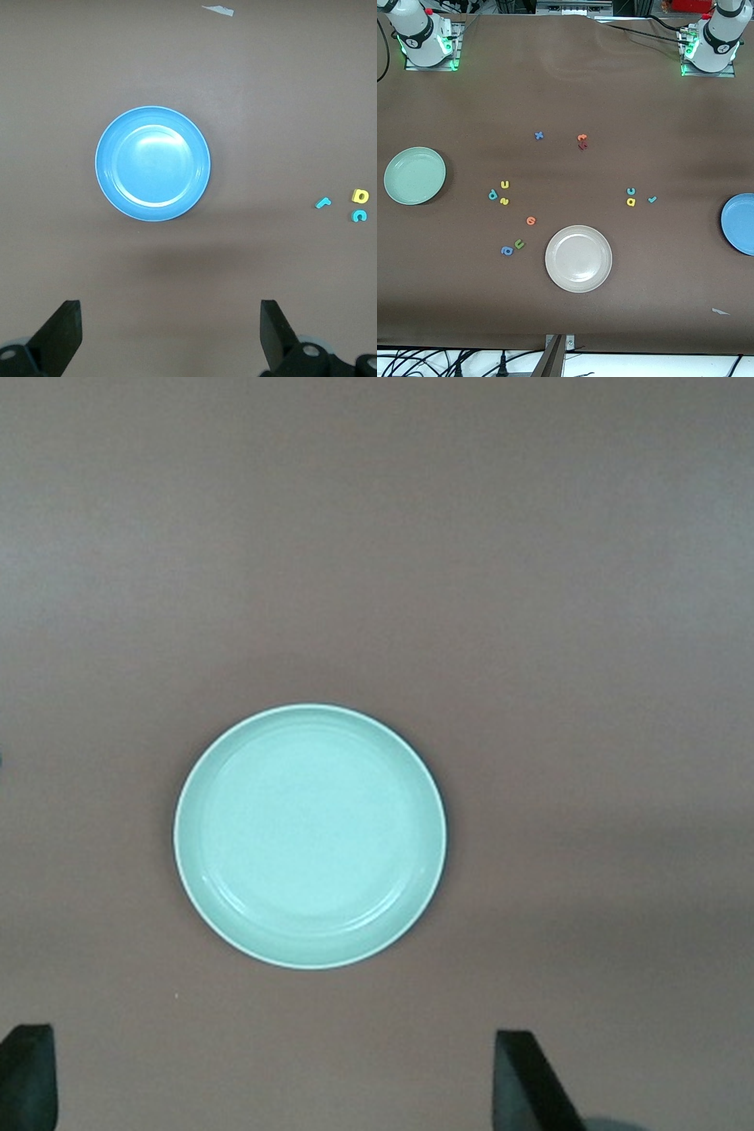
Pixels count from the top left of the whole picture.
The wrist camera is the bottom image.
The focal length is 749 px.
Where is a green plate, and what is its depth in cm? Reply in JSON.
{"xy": [310, 836], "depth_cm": 56.4}
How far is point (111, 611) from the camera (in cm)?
54.7
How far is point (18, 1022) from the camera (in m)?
0.601
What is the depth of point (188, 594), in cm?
54.3
